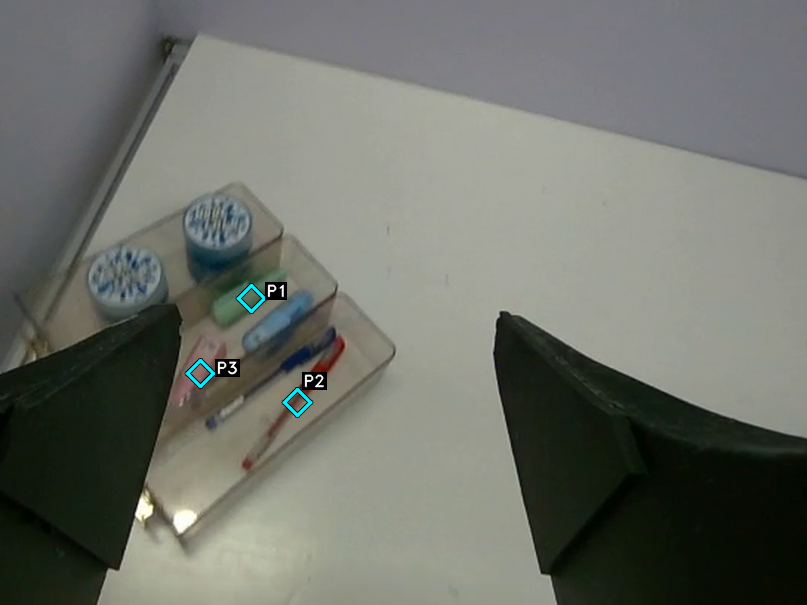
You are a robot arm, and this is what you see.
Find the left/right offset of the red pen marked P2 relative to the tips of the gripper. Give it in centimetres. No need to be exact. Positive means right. -5
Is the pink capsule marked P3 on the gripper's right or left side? left
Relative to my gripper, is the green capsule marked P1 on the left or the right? left
